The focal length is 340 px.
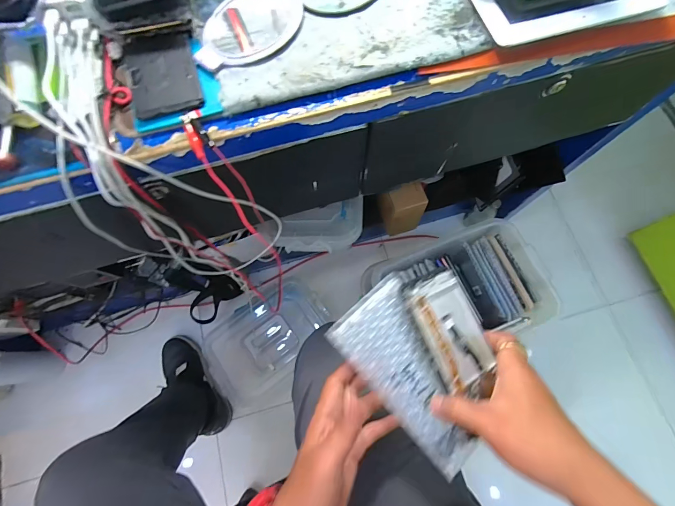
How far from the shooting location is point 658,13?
12.83 inches

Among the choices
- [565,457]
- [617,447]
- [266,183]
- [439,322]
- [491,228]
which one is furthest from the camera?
[617,447]

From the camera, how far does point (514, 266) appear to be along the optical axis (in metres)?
0.715

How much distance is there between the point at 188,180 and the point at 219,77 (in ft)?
0.362

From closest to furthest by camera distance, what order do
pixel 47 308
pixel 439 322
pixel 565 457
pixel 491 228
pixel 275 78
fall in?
pixel 565 457 → pixel 275 78 → pixel 439 322 → pixel 491 228 → pixel 47 308

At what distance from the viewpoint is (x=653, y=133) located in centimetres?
122.1

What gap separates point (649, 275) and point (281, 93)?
4.056ft

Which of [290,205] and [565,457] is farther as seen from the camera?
[290,205]

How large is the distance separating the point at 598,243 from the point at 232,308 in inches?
45.96

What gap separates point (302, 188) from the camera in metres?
0.491

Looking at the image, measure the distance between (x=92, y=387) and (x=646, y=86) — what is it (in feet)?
4.793

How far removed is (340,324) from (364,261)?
2.492 ft

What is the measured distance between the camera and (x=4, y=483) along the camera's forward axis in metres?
0.968

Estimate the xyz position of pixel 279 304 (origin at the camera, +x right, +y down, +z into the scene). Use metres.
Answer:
(-0.158, 0.142, 0.958)

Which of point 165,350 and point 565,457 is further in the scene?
point 165,350

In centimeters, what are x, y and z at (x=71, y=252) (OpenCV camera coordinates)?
(-36.1, -0.2, 47.1)

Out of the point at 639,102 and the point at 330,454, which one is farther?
the point at 639,102

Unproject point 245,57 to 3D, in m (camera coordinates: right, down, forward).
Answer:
(-0.088, -0.188, 0.319)

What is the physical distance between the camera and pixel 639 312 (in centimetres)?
101.0

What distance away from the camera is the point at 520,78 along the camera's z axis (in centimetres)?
35.3

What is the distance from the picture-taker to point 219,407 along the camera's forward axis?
3.055 feet

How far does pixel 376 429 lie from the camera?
0.372 m

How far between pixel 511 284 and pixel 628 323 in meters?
0.608
